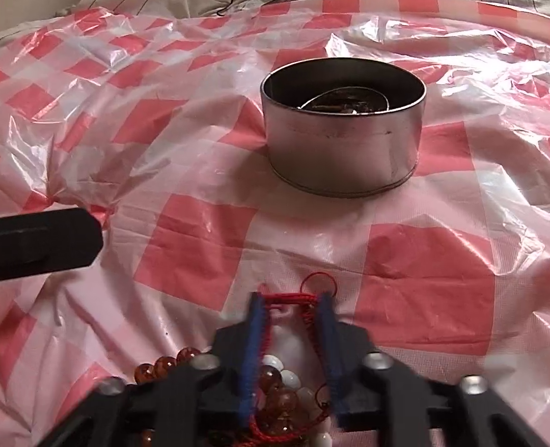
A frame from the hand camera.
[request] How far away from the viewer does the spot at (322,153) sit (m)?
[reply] 0.151m
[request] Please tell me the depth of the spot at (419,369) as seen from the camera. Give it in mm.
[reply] 97mm
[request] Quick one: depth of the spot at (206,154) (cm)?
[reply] 20.0cm
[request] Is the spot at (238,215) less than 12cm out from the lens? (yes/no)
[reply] no
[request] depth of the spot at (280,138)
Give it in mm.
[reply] 162mm
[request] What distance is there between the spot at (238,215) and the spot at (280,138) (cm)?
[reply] 4.6cm
